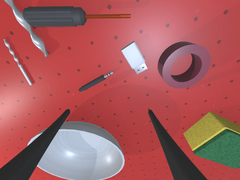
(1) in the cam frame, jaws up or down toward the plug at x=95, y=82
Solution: I'd say up.
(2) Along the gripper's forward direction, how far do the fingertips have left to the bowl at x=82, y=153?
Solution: The bowl: 4.1 centimetres.
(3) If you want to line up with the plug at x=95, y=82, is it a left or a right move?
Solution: Left, I think.
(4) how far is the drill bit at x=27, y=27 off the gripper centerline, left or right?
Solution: For the drill bit at x=27, y=27: 7.9 centimetres left.
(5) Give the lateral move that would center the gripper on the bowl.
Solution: From here, 6.3 centimetres left.
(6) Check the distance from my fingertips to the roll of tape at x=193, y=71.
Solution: My estimate: 11.1 centimetres.
